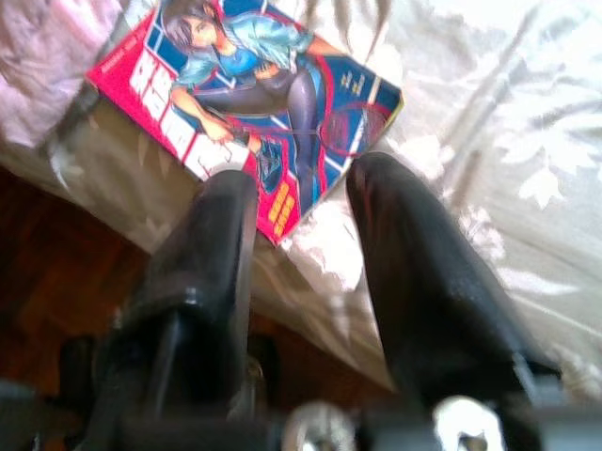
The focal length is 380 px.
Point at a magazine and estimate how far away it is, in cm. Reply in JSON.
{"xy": [237, 88], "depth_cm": 29.5}
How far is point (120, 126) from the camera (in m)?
0.30
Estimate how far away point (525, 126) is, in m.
0.30
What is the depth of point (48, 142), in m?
0.31
